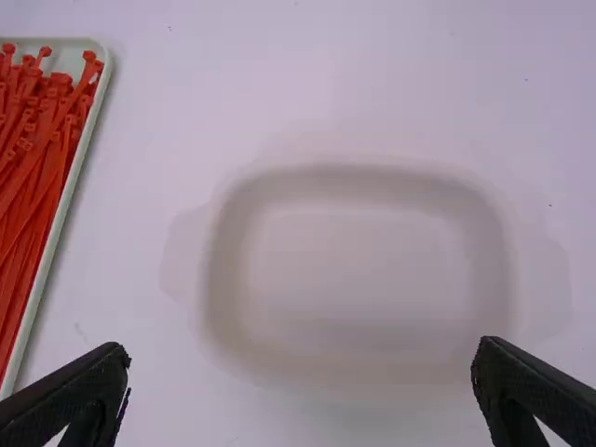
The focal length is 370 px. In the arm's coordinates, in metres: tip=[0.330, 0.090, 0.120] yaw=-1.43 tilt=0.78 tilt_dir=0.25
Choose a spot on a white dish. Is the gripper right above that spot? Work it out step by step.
White dish: at (354, 178)
Going straight down, the gripper lands at: (327, 354)
Error right in the picture ~ 0.022 m
Error up in the picture ~ 0.114 m
Picture right, in the arm's axes = (cos(yaw), sin(yaw)) = (cos(-1.43), sin(-1.43)) = (0.140, -0.990)
Picture up, in the arm's axes = (-sin(yaw), cos(yaw)) = (0.990, 0.140)
Move = error right * picture right + error up * picture up = 0.022 * (0.140, -0.990) + 0.114 * (0.990, 0.140) = (0.116, -0.006) m
New position = tip + move = (0.330, 0.090) + (0.116, -0.006) = (0.446, 0.084) m
Distance to move = sqrt(0.116**2 + (-0.006)**2) = 0.116 m
Lined up (within 0.02 m)? 0.116 >= 0.02, so no
